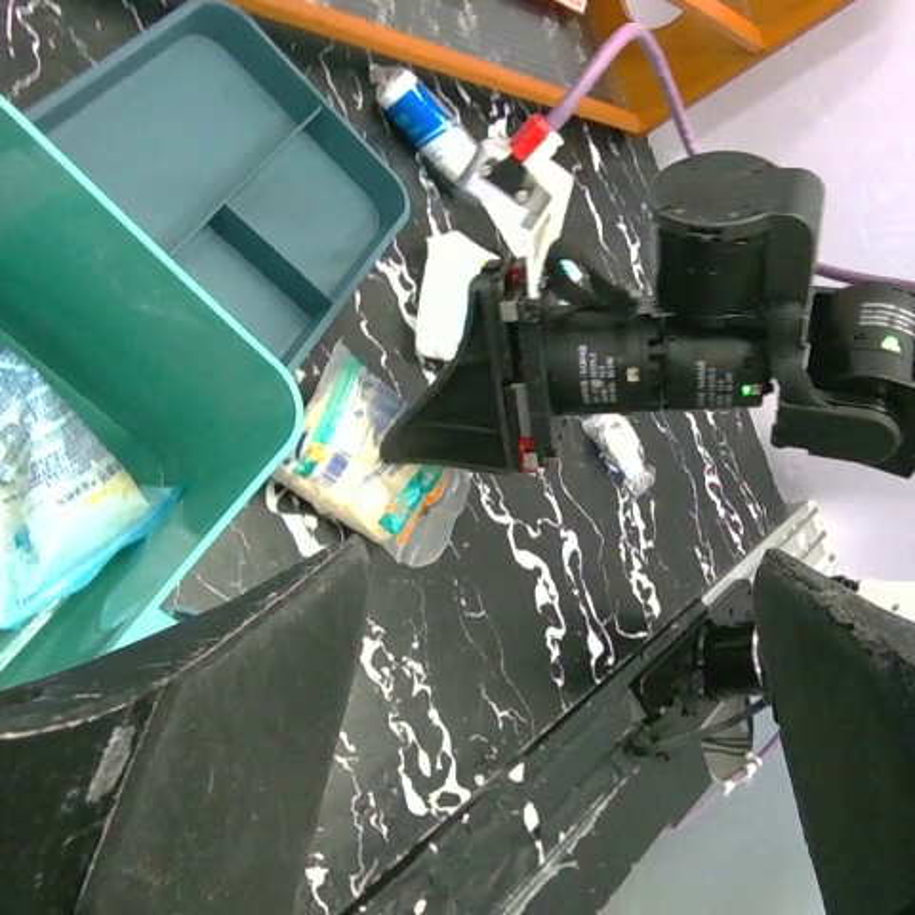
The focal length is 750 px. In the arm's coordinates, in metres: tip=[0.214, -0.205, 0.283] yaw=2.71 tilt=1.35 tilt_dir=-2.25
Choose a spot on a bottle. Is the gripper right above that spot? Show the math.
Bottle: pixel (441, 142)
Where the gripper would land: (105, 653)
Gap right in the picture ≈ 0.127 m
Gap up in the picture ≈ 0.353 m
Picture right, in the arm's axes = (cos(yaw), sin(yaw)) = (cos(2.71), sin(2.71)) = (-0.908, 0.418)
Picture up, in the arm's axes = (-sin(yaw), cos(yaw)) = (-0.418, -0.908)
Move = gap right · picture right + gap up · picture up = 0.127 · (-0.908, 0.418) + 0.353 · (-0.418, -0.908) = (-0.263, -0.267) m
Target = tip + move = (0.214, -0.205) + (-0.263, -0.267) = (-0.049, -0.472) m
Distance to move = √((-0.263)² + (-0.267)²) = 0.375 m
Lined up (within 0.02 m)? 0.375 ≥ 0.02, so no
